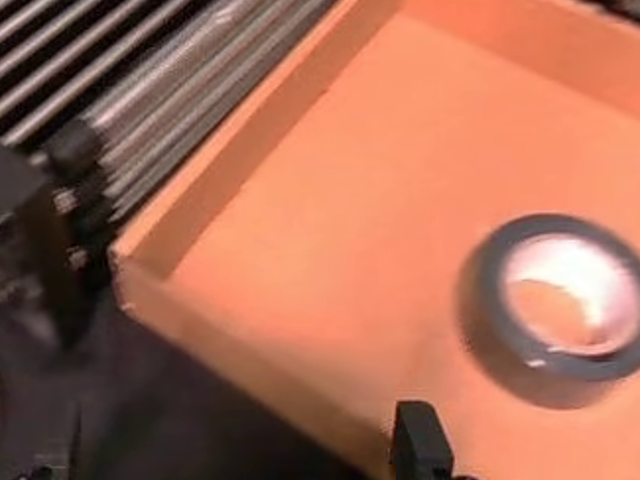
How much extra depth does the brown box at (365, 203) have over the silver tape at (487, 301)?
[A] 0.09 metres
[B] 0.05 metres
[C] 0.17 metres
B
What's the depth of the point at (193, 250) in this frame?
[A] 0.20 metres
[B] 0.28 metres
B
What's the camera's distance to the point at (329, 459)?
[A] 0.48 metres
[B] 0.25 metres
B
Estimate the real-world distance between the silver tape at (487, 301) and the point at (225, 42).
[A] 0.12 metres
[B] 0.25 metres
A
Judge whether the point at (42, 303) lies more than 0.1 metres away from the camera.
[A] Yes
[B] No
A
How far does the point at (367, 459) lie from the point of view of this shot?
[A] 0.13 metres
[B] 0.24 metres
B
The brown box at (365, 203) is how far from the point at (42, 303)?
[A] 0.13 metres
[B] 0.23 metres
A
